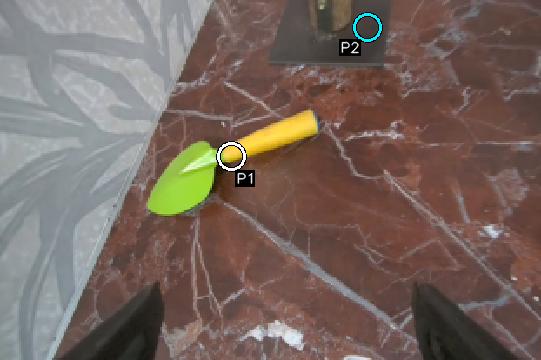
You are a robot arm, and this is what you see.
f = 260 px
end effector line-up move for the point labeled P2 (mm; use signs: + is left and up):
-100, +77
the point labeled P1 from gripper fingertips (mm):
181
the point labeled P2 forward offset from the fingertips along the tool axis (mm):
283
